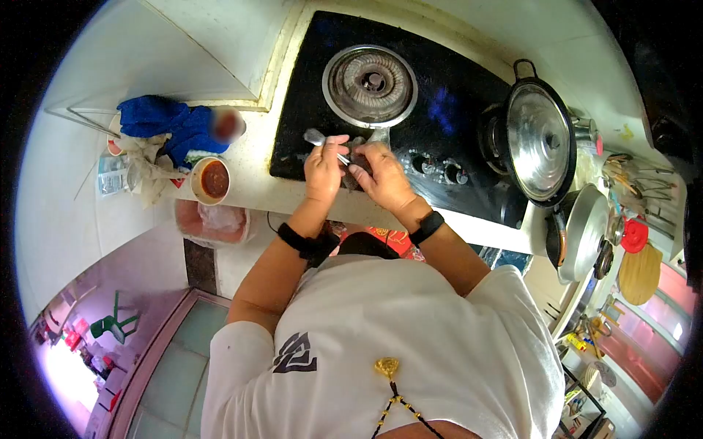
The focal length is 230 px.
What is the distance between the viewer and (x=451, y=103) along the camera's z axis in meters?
0.450

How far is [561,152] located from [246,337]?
30.54 inches

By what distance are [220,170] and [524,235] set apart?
0.945 meters

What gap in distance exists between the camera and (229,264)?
4.298 feet

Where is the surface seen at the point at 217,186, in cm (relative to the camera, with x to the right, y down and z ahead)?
(-31.5, -11.0, 42.4)

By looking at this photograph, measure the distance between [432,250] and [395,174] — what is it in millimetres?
144

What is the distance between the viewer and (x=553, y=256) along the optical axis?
2.019 feet

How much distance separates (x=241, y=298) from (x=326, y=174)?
23.1cm

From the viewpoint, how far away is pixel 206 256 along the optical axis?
123.9 cm

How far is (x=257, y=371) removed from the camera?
186 millimetres

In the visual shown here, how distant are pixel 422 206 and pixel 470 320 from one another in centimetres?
22.3

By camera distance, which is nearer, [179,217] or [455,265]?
[455,265]

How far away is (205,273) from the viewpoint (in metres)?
1.228

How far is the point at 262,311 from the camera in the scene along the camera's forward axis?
0.948 feet

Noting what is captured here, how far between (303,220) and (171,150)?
1.191 ft

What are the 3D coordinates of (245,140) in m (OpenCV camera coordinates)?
(-0.249, -0.208, 0.417)

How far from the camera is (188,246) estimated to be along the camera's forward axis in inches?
49.20

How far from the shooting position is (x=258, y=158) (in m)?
0.435

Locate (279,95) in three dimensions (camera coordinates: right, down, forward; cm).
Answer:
(-17.0, -30.0, 39.5)
